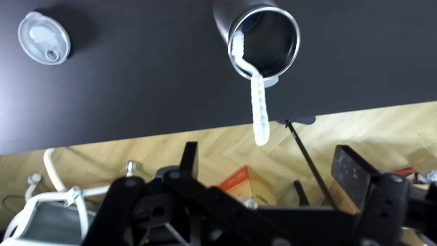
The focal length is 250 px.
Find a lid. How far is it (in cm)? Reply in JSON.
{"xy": [45, 39], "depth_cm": 47.5}
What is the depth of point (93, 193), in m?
1.357
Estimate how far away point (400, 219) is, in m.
0.083
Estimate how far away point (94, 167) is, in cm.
165.4
